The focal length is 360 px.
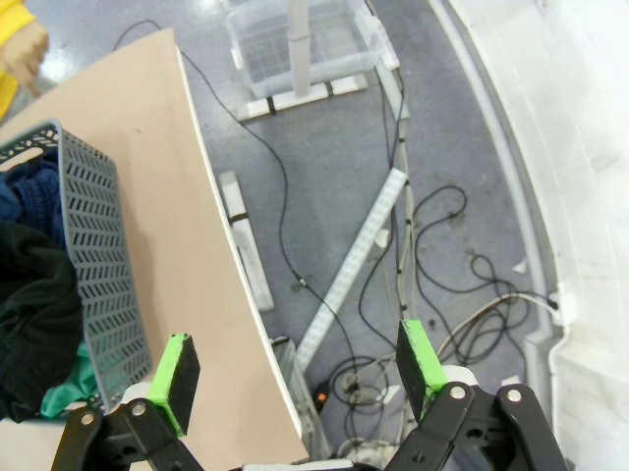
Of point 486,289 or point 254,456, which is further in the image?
point 486,289

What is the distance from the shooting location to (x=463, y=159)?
126.8 centimetres

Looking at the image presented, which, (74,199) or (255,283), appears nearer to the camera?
(74,199)

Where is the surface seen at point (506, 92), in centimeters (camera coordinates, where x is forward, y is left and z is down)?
(115.6, -74.5, -58.5)

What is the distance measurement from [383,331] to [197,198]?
1021 millimetres

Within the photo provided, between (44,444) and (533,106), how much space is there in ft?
5.21

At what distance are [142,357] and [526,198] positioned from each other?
1.39 meters

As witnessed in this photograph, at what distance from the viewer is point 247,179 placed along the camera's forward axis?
127.9 cm

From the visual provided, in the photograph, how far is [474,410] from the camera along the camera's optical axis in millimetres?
86

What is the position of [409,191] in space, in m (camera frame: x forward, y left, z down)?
(1.265, -0.349, -0.191)

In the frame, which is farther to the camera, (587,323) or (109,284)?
(587,323)

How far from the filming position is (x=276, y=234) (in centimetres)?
127.3

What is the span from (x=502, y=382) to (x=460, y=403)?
1475 mm

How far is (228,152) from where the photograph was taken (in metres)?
1.28

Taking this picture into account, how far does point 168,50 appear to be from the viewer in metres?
0.40

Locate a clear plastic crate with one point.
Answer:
[339, 47]

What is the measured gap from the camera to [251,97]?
50.20 inches

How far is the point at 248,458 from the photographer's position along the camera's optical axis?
15.18 inches
